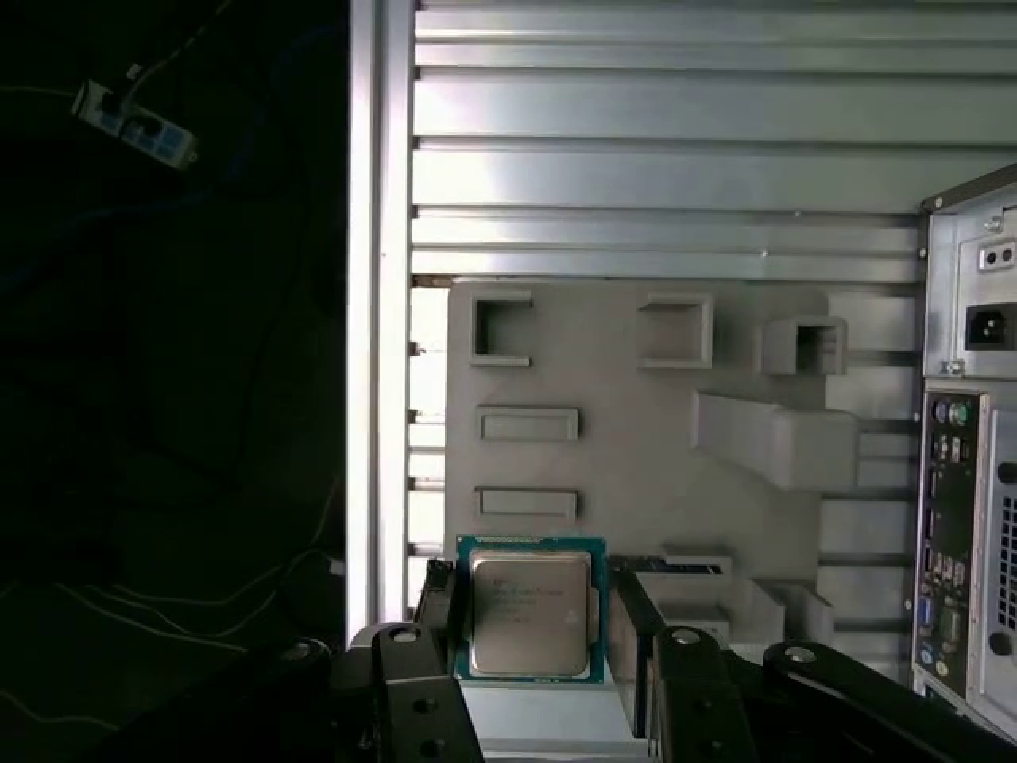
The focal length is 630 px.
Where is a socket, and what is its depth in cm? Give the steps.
Position in the image: (170, 143)
Edge pixels: (77, 95), (196, 158)
Span in pixels = √((196 − 77)² + (158 − 95)²) = 135 px
Actual span ≈ 26.2 cm
Distance from the camera = focal length × actual span ÷ span in pixels = 630 × 26.2 ÷ 135 = 122.3 cm
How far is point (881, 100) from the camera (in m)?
0.355
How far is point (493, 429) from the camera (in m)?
0.355
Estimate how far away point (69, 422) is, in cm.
122.4
